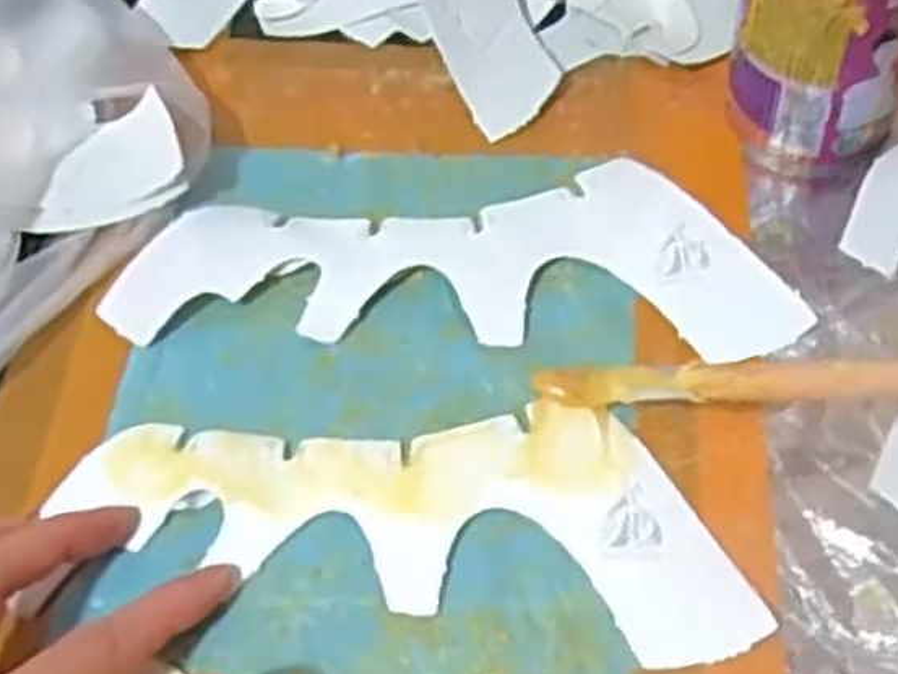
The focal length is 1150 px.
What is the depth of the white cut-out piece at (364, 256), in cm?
39.8
